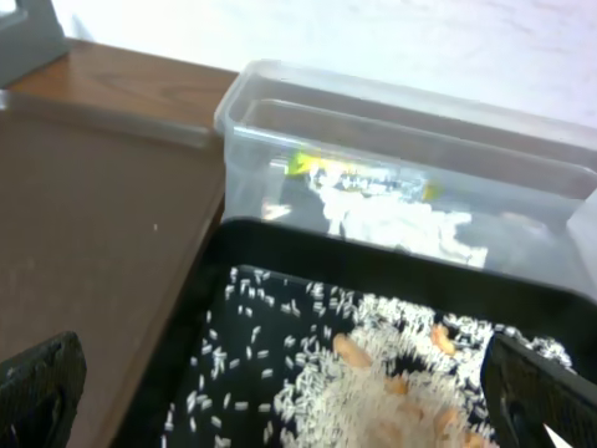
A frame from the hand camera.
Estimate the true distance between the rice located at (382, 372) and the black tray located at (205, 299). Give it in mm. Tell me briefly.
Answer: Around 122 mm, point to point.
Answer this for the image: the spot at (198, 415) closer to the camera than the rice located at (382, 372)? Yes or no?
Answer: yes
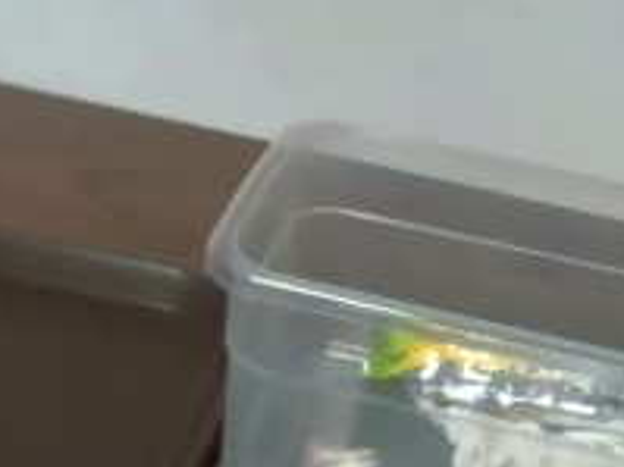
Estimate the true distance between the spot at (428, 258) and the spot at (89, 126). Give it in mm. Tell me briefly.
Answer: Around 289 mm, point to point.
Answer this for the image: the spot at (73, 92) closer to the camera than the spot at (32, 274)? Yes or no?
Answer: no
